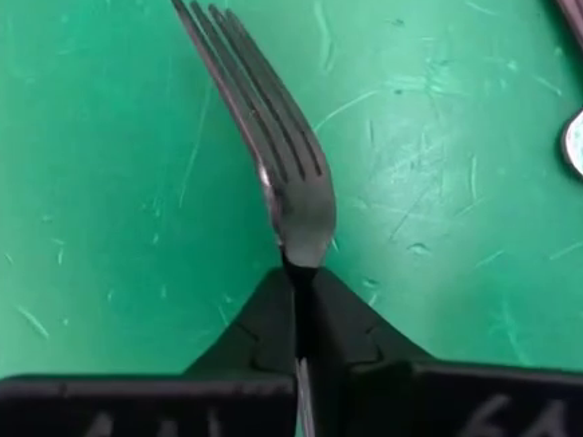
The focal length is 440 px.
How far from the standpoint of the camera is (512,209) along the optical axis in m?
0.110

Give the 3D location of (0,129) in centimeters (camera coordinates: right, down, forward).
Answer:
(-7.5, -2.3, 10.3)

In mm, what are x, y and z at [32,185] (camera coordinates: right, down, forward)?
(-67, -8, 105)

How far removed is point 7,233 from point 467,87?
12.0 cm

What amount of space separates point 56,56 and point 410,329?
11.2 cm

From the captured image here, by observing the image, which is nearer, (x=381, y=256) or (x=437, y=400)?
(x=437, y=400)

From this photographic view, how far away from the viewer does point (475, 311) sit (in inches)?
4.39

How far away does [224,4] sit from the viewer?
10.4 centimetres

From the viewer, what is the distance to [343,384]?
0.208 feet

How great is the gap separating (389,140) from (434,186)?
0.62 inches

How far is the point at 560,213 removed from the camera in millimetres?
110

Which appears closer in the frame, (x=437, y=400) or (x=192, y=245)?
(x=437, y=400)

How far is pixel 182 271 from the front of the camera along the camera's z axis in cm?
10.9

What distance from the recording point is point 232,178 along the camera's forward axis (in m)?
0.108

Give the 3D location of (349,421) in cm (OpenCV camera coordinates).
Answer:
(0.8, 2.8, 6.2)

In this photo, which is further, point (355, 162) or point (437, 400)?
point (355, 162)

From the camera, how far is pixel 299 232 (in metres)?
0.099

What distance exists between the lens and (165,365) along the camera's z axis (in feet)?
0.364

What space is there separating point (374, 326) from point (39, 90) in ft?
0.317

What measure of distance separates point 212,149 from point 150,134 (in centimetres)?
1.6
